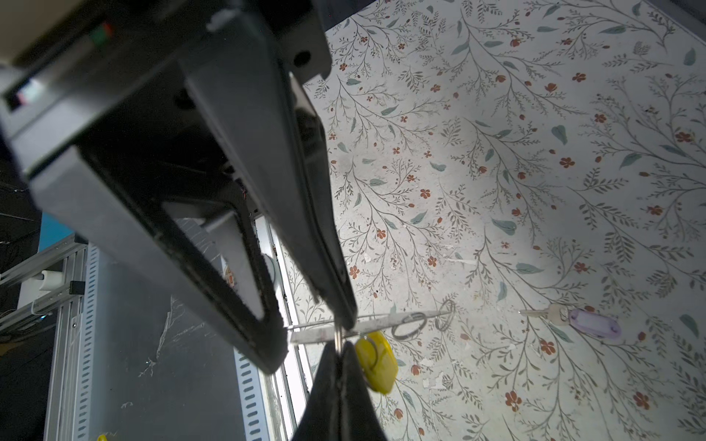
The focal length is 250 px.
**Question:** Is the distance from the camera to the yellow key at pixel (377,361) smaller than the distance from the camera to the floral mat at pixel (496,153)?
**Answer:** yes

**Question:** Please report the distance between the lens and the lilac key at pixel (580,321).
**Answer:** Approximately 303 mm.

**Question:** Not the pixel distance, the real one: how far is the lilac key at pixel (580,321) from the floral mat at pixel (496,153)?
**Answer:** Looks like 237 mm.

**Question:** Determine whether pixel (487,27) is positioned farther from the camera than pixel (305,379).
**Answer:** yes

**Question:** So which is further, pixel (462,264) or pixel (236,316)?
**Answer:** The farther one is pixel (462,264).

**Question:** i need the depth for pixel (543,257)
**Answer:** Roughly 337 mm from the viewpoint.

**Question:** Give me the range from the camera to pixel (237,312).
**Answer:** 76 mm, roughly.

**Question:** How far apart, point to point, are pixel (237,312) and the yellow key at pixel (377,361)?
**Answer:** About 61 mm.

